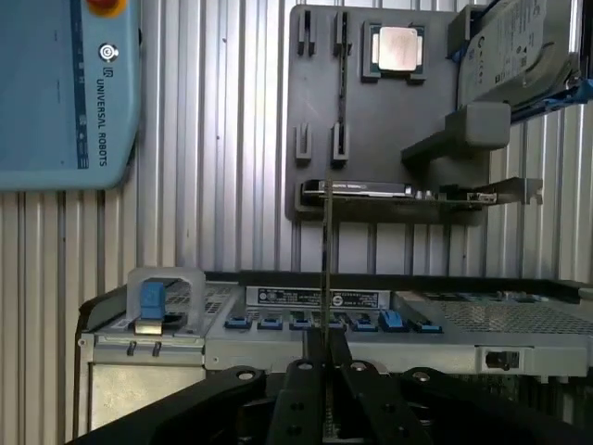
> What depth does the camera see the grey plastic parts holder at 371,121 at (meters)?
Around 0.369 meters.
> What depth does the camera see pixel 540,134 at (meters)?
Around 0.385 meters.
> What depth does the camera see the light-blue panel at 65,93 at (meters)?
Around 0.333 meters.
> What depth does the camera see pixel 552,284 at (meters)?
Around 0.360 meters.
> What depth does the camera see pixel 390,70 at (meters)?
Around 0.356 meters.
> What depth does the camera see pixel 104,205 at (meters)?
Around 0.370 meters.
